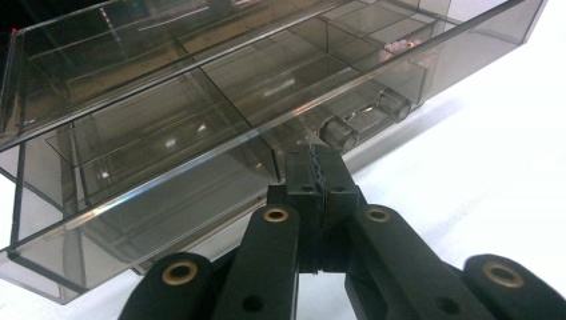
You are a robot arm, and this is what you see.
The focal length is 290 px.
Query: What's the depth of the spot at (537, 90) in this frame?
Result: 22.7 cm
Query: how about the spot at (365, 240), is it farther than 16 cm from the camera
Write 1 for yes and 0 for no.
Result: 0
Query: In terms of distance from the camera, does the spot at (475, 230) exceed the spot at (15, 79)? Write 1 for yes and 0 for no.
Result: 1
Query: Roughly how far is the spot at (425, 139) from the spot at (15, 79) in the actual scene?
Result: 24.3 cm
Query: How far does the camera sit from the spot at (18, 71)?
Result: 14.6 cm
Query: What depth would a depth sensor at the camera report for the spot at (457, 191)?
Result: 17.9 cm
